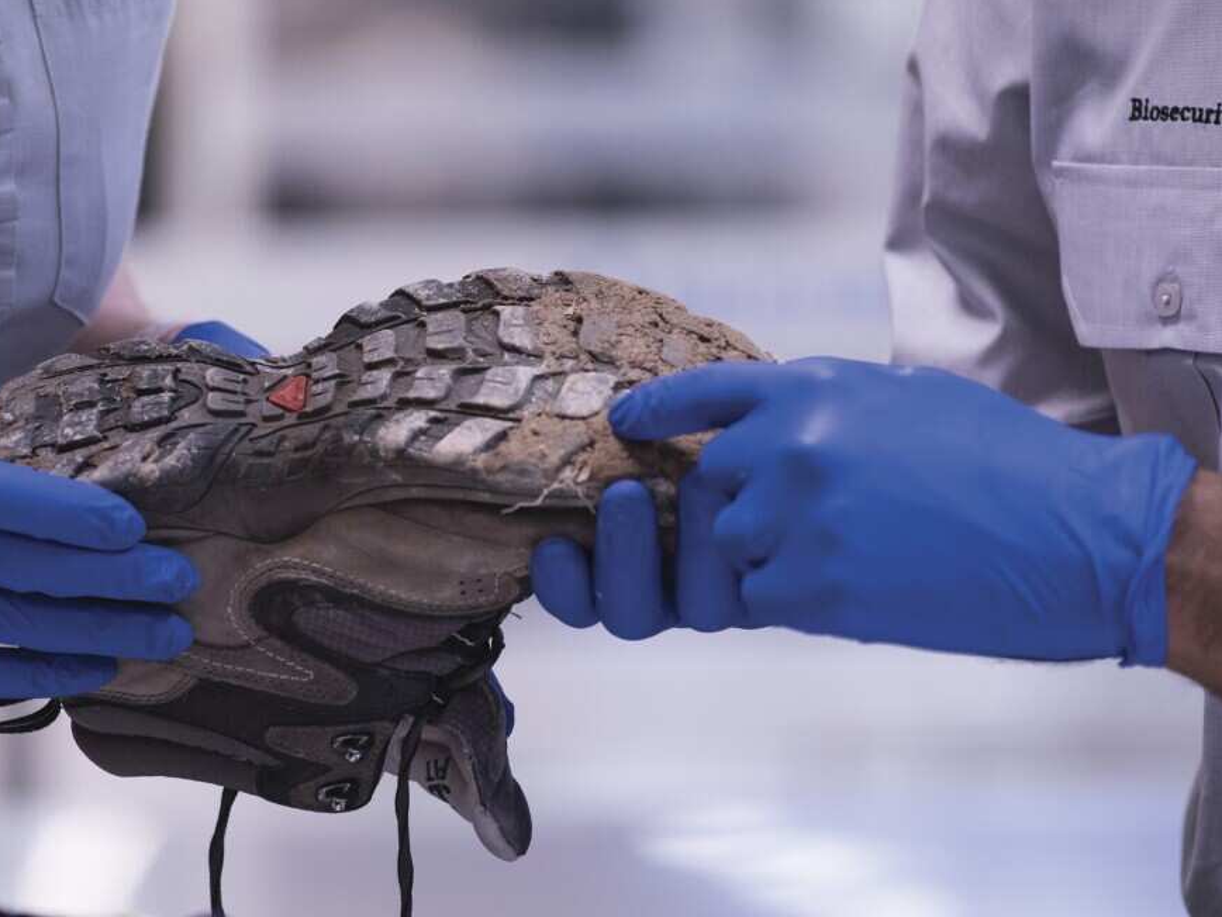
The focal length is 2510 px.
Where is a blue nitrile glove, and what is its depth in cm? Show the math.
Location: (886, 520)
Opposite edges: (539, 548), (1166, 531)
Size in pixels = √((1166 − 539)² + (548 − 531)²) = 627 px
True size ≈ 20.2 cm
Depth = focal length × true size / size in pixels = 2510 × 20.2 / 627 = 80.9 cm
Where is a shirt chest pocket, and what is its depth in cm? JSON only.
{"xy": [103, 95], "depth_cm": 102.7}
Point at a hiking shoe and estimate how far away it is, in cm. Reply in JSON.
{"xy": [355, 523], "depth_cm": 85.0}
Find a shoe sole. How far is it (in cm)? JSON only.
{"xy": [368, 404], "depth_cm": 84.8}
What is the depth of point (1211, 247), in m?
0.89
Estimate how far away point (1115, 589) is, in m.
0.80
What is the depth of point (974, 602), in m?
0.80
